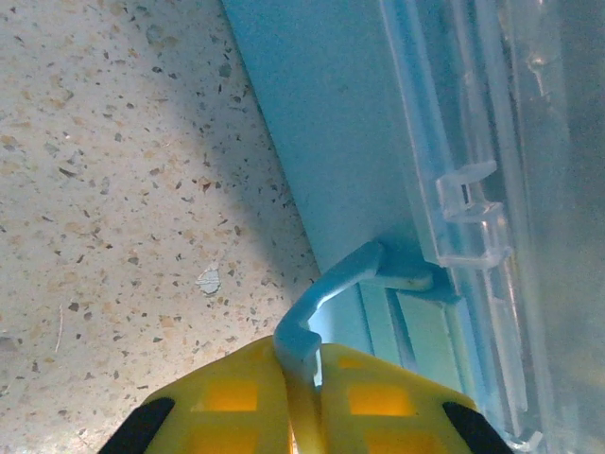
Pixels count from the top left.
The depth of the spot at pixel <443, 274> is 9 cm.
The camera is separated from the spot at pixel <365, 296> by 11 cm.
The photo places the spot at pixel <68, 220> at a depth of 10 cm.
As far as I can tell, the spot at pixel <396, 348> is 10 cm from the camera.
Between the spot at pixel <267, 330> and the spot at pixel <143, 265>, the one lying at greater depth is the spot at pixel <267, 330>.
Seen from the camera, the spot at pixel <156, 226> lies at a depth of 11 cm.
